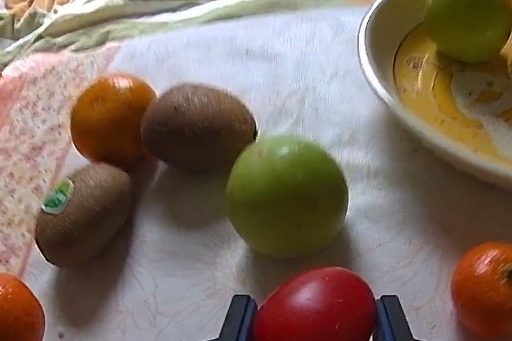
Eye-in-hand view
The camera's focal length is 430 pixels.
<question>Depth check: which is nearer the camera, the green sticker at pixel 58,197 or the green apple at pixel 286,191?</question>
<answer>green apple</answer>
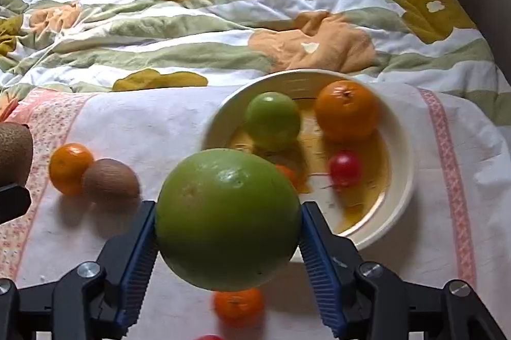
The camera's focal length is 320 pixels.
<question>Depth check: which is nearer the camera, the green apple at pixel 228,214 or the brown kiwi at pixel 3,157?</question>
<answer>green apple</answer>
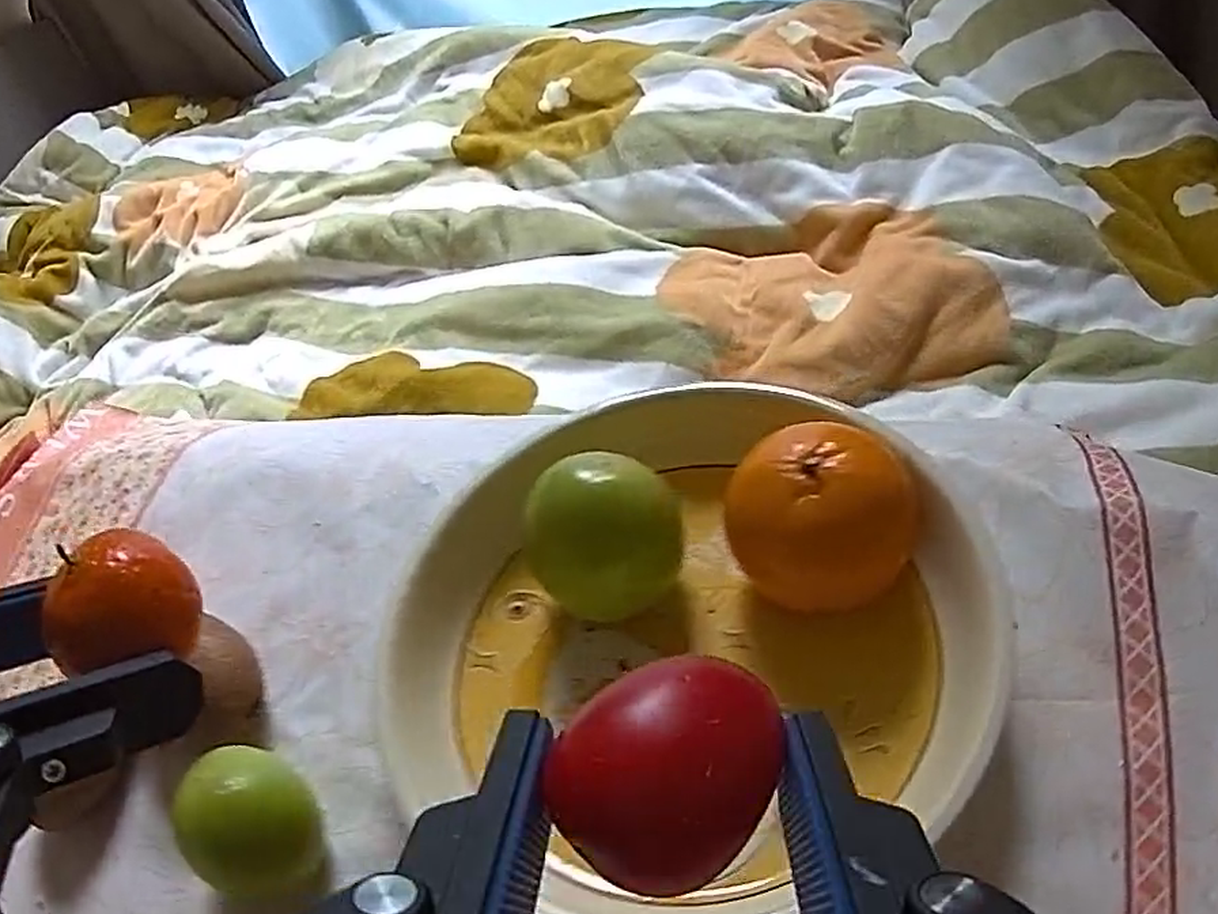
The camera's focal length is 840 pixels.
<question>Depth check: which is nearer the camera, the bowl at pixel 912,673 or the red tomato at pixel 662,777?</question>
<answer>red tomato</answer>
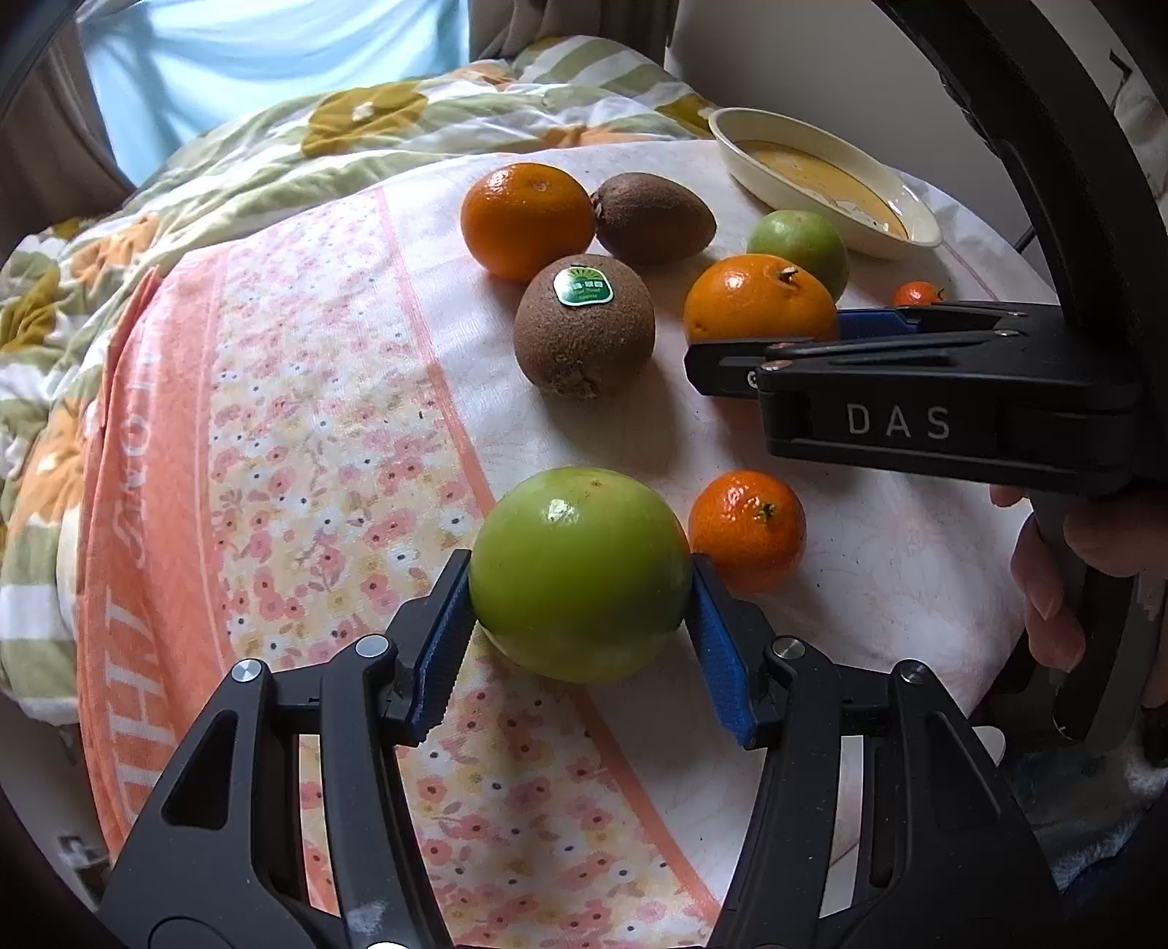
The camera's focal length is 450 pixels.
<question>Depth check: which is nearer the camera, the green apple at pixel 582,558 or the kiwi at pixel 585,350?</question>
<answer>green apple</answer>
